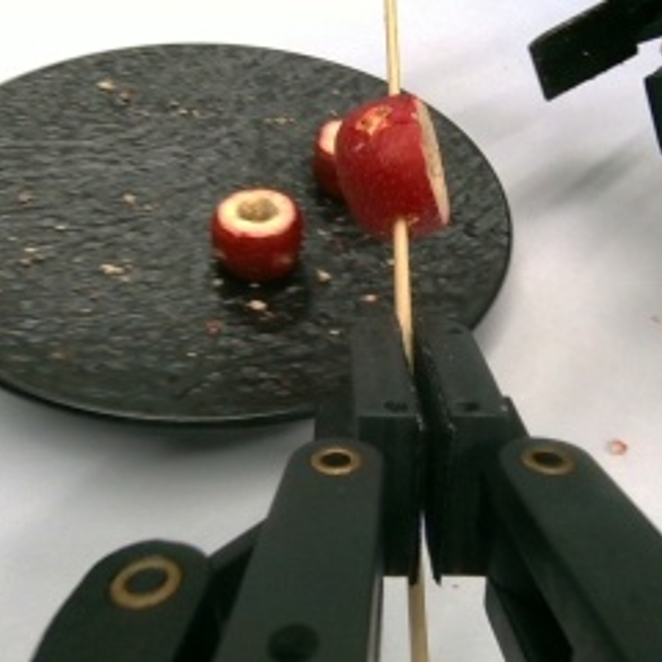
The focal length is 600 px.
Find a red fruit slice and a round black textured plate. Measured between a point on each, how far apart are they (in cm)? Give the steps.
Red fruit slice: at (257, 219), depth ≈ 20.1 cm
Round black textured plate: at (53, 194), depth ≈ 21.2 cm
Difference across the image ≈ 7.5 cm
Depth difference = 21.2 − 20.1 = 1.1 cm
Total distance = √(difference across the image² + depth difference²) = √(7.5² + 1.1²) = 7.6 cm
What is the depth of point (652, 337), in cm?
21.7
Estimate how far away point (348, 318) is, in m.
0.188
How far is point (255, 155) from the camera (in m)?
0.247
